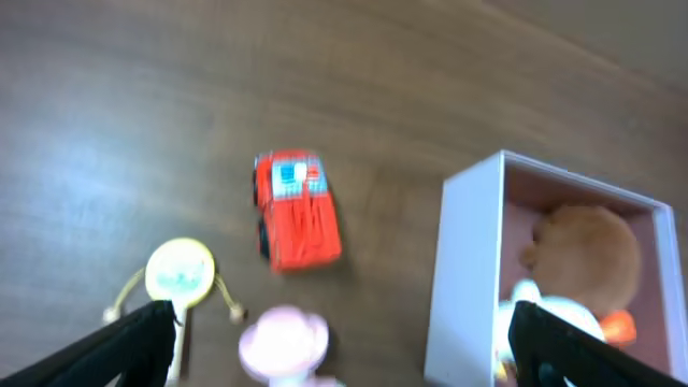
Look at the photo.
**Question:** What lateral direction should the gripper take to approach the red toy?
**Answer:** left

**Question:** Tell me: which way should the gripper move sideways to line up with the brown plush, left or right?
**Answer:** right

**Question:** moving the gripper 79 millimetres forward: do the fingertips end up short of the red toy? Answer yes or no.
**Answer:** yes

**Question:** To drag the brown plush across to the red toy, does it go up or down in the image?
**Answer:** up

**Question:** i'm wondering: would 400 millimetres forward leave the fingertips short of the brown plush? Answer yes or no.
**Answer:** no

